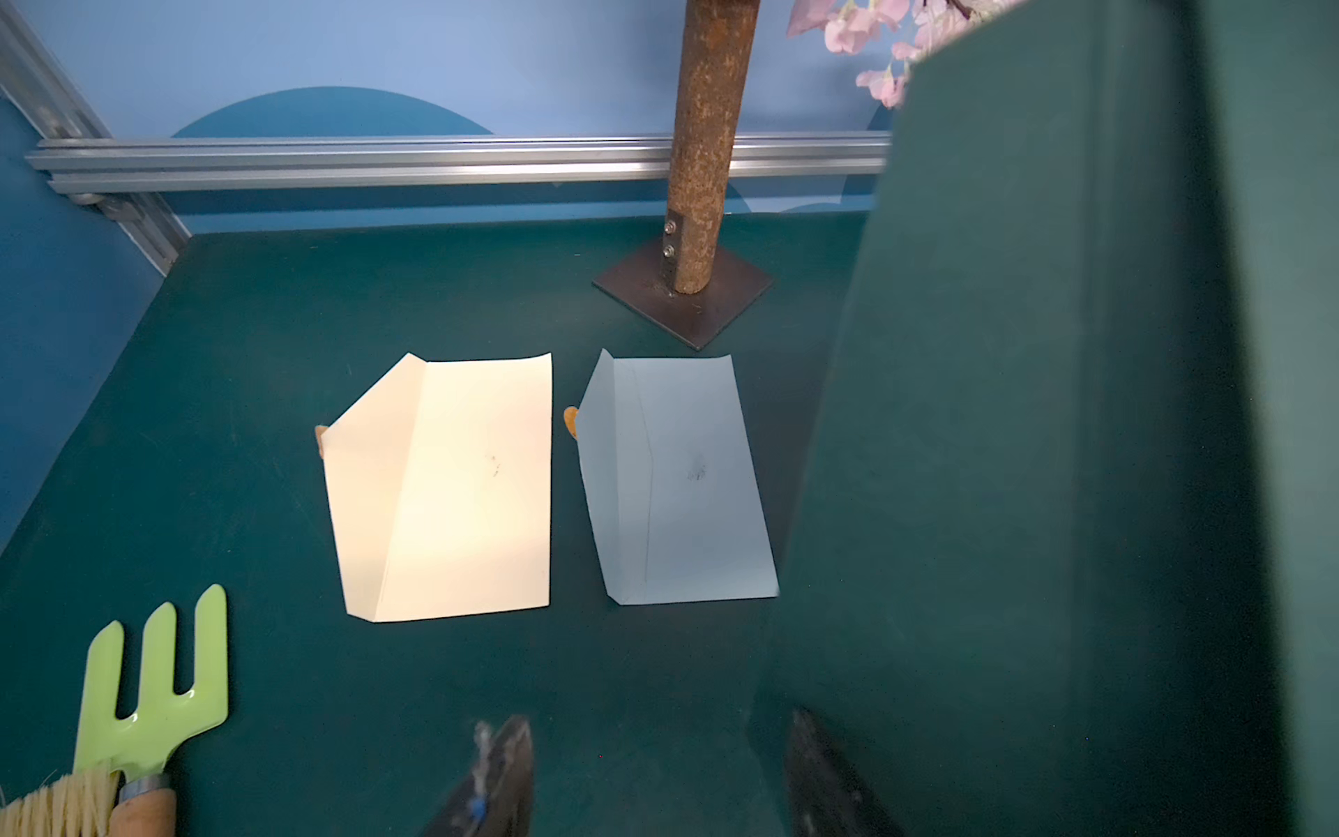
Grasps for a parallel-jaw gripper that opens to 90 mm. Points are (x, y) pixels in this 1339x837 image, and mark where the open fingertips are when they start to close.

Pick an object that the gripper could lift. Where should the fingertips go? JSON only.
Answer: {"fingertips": [[306, 477], [407, 465]]}

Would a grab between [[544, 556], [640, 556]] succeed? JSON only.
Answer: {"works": false, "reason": "off_balance"}

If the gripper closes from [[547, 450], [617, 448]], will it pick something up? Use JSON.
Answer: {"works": true}

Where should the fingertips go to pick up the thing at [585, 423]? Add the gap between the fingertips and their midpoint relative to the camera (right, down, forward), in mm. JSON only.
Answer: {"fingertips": [[539, 452], [628, 444]], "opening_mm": 64, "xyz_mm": [-56, -4, 343]}

